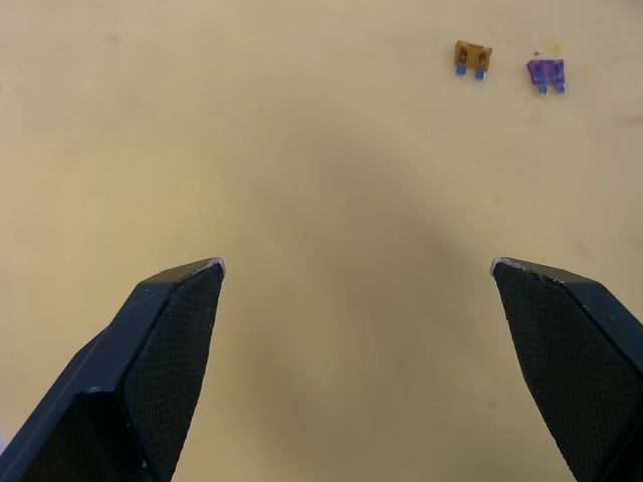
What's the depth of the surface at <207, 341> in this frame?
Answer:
9.1 cm
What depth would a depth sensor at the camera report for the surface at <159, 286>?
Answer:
7.4 cm
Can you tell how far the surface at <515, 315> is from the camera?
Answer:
9.1 cm
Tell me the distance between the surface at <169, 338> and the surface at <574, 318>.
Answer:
7.2 cm
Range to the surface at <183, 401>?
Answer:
7.4 cm
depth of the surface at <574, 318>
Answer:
7.0 cm
